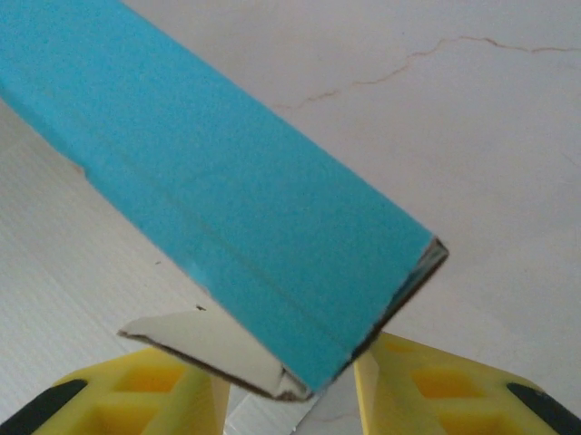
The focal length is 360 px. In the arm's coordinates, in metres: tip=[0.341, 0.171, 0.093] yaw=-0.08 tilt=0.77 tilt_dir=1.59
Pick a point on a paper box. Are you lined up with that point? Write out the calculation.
Paper box: at (307, 257)
Where the gripper would land, going straight down: (293, 344)
Error right in the image ≈ 0.007 m
Error up in the image ≈ 0.014 m
Image right, in the arm's axes = (cos(yaw), sin(yaw)) = (cos(-0.08), sin(-0.08)) = (0.997, -0.080)
Image up, in the arm's axes = (-sin(yaw), cos(yaw)) = (0.080, 0.997)
Move = error right × image right + error up × image up = 0.007 × (0.997, -0.080) + 0.014 × (0.080, 0.997) = (0.008, 0.013) m
Goal = tip + move = (0.341, 0.171) + (0.008, 0.013) = (0.349, 0.184) m
Length of the move = √(0.008² + 0.013²) = 0.015 m
Lined up (within 0.02 m)? 0.015 < 0.02, so yes
